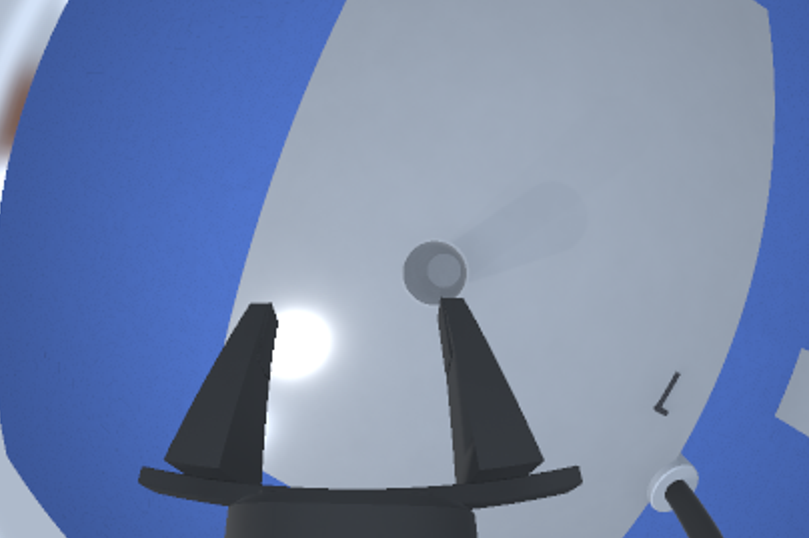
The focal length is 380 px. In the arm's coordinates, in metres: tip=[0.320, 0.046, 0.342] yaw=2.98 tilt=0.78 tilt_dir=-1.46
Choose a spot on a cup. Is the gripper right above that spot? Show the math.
Cup: pixel (435, 273)
Where the gripper would land, going straight down: (444, 274)
Gap right in the image ≈ -0.012 m
Gap up in the image ≈ 0.002 m
Image right, in the arm's axes = (cos(yaw), sin(yaw)) = (cos(2.98), sin(2.98)) = (-0.987, 0.161)
Image up, in the arm's axes = (-sin(yaw), cos(yaw)) = (-0.161, -0.987)
Move = gap right * image right + gap up * image up = -0.012 * (-0.987, 0.161) + 0.002 * (-0.161, -0.987) = (0.012, -0.004) m
Goal = tip + move = (0.320, 0.046) + (0.012, -0.004) = (0.332, 0.042) m
Distance to move = sqrt(0.012^2 + (-0.004)^2) = 0.013 m
Lined up (within 0.02 m)? 0.013 < 0.02, so yes
